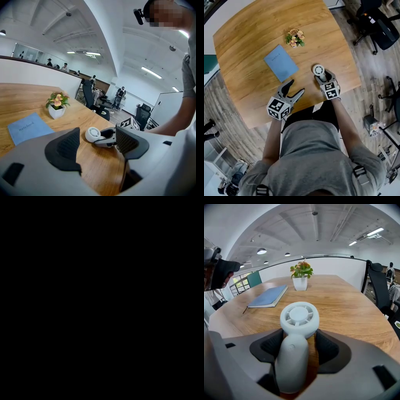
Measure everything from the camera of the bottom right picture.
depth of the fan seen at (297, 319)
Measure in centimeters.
8.8
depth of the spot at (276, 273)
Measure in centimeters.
89.9
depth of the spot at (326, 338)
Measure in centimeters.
6.6
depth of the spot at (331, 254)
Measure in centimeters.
427.4
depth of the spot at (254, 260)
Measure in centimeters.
420.5
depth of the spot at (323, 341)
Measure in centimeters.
7.0
